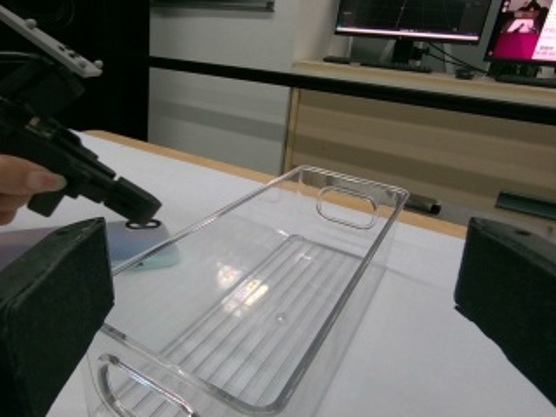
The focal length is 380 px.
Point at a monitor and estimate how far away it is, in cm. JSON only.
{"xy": [407, 21], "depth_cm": 153.1}
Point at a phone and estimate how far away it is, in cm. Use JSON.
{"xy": [134, 238], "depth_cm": 32.7}
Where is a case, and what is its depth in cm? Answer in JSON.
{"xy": [223, 337], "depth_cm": 23.9}
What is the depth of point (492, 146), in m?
1.20
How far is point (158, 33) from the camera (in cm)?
165.0
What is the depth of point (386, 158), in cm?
140.1
